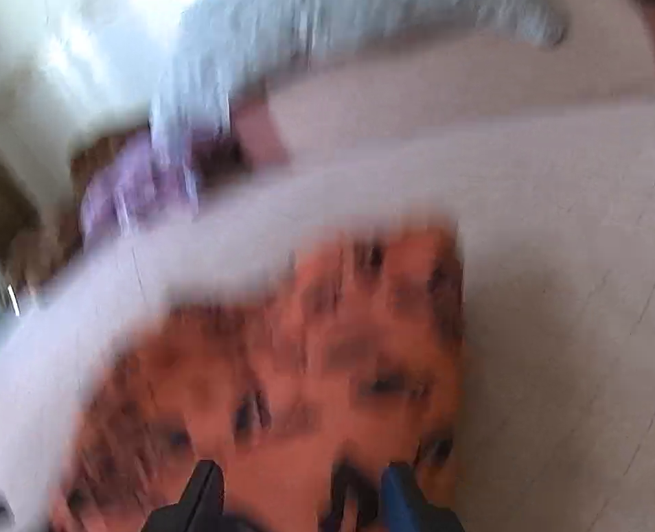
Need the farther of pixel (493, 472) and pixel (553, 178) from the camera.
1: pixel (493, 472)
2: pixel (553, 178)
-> 2
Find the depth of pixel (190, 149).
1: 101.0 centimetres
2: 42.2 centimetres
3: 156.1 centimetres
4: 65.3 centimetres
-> 4
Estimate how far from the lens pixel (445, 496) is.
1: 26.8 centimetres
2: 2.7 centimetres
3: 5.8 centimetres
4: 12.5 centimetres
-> 4
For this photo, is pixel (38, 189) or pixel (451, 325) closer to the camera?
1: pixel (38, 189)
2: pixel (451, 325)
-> 2
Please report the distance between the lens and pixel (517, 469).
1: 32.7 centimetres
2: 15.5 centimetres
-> 2
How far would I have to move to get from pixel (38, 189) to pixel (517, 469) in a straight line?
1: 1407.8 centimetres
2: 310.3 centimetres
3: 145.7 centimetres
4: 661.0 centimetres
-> 3
